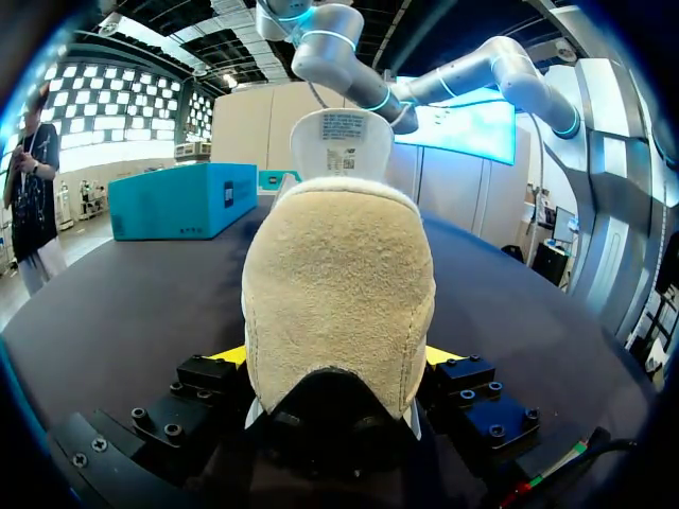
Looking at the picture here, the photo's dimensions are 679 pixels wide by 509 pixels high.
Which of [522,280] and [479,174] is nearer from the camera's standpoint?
[522,280]

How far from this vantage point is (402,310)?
6.5cm

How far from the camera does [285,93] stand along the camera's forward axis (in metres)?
1.843

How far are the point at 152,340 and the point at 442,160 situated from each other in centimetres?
246.3

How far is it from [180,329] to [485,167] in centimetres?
276.7

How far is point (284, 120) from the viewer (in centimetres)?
197.5

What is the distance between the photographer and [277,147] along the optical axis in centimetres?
211.4

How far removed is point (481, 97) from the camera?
1.170 meters

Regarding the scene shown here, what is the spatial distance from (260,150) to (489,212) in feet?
8.858

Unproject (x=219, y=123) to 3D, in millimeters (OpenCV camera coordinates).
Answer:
(-1393, -1607, 2017)

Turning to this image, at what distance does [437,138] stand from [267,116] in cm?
171.7

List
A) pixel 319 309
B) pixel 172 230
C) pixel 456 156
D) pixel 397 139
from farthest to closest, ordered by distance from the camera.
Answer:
pixel 456 156 > pixel 397 139 > pixel 172 230 > pixel 319 309

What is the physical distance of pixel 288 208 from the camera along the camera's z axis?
0.211 ft

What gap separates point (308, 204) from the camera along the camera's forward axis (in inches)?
2.49

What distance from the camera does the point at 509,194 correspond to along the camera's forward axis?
2.057m

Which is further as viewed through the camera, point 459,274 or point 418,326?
point 459,274

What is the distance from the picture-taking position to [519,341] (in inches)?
6.23

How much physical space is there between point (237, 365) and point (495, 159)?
1992 millimetres

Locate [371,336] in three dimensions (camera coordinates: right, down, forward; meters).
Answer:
(0.010, 0.023, 0.063)

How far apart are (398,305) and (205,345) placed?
0.155 metres

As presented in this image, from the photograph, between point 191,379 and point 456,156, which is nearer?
point 191,379

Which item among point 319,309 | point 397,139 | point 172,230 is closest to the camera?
point 319,309

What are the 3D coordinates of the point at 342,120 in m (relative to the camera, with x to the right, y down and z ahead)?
(0.003, -0.097, 0.135)
